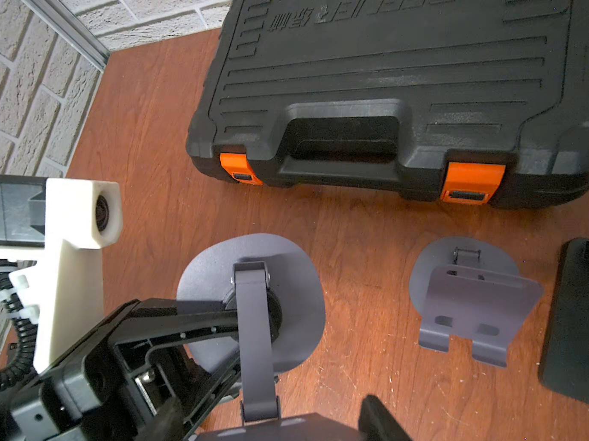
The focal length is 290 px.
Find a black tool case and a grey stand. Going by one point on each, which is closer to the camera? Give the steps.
Black tool case: at (360, 93), depth ≈ 25.5 cm
Grey stand: at (473, 299), depth ≈ 19.6 cm
Depths: 19.6 < 25.5
Closer: grey stand
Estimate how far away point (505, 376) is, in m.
0.234
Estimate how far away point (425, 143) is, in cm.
22.3
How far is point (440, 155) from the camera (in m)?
0.216
